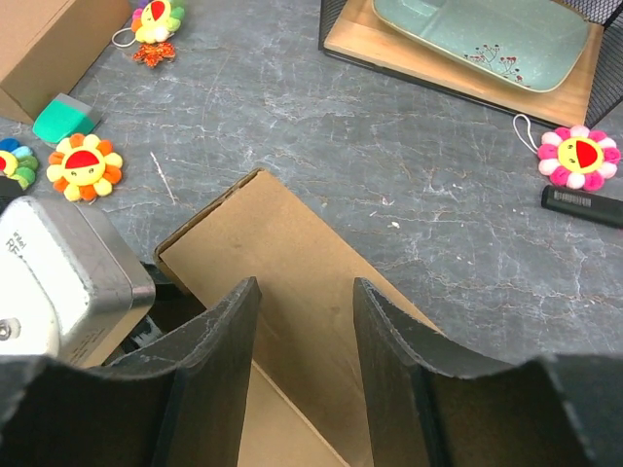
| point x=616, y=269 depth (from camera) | 34 cm |
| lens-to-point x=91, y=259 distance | 10 cm |
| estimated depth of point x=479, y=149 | 39 cm |
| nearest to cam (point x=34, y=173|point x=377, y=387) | point x=377, y=387 |
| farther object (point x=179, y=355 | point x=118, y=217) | point x=118, y=217 |
